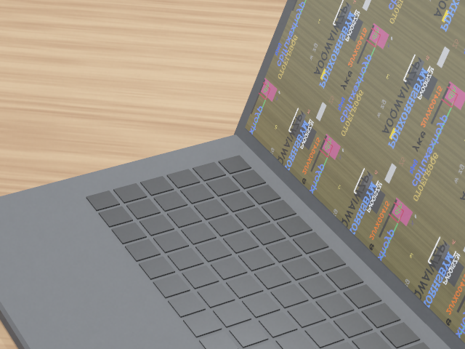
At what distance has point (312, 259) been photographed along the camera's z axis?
0.819 m

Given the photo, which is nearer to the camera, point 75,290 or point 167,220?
point 75,290

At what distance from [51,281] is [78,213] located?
6.9cm

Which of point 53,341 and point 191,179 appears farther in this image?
point 191,179

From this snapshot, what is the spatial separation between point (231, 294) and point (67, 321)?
9.6 centimetres

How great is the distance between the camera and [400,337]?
2.505 ft

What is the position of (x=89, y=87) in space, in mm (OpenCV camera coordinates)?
(-104, -63, 999)

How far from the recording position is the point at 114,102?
0.983 m

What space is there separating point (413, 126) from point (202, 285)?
15.3cm

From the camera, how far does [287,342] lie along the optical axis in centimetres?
75.5

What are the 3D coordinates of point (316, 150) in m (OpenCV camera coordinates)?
(0.053, -0.015, 0.862)

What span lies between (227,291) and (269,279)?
2.7 centimetres

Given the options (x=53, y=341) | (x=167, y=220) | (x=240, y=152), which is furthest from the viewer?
(x=240, y=152)

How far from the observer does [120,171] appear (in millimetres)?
890

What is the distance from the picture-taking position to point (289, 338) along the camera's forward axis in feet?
2.489

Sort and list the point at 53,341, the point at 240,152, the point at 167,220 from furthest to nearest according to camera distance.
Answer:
the point at 240,152 > the point at 167,220 > the point at 53,341

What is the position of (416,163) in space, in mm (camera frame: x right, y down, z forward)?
(106, -6, 789)

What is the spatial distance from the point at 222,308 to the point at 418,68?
0.587 ft

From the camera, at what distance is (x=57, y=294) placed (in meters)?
0.783

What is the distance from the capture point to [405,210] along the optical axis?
0.794 meters

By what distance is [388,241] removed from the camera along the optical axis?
31.65 inches

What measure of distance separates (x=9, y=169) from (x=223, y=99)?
17.2 centimetres

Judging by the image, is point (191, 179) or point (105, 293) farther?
point (191, 179)
